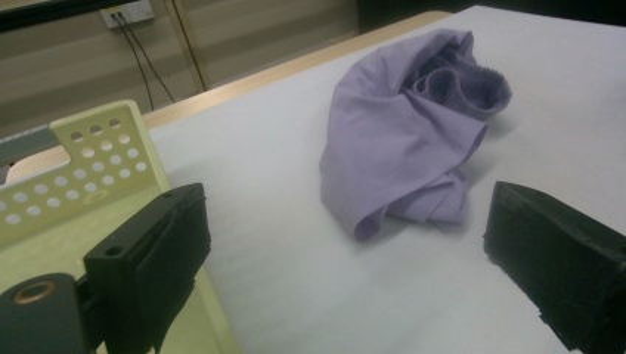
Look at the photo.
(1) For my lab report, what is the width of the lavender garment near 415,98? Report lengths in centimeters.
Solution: Approximately 12.5cm.
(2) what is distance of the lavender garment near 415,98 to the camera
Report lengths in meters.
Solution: Approximately 0.294m.
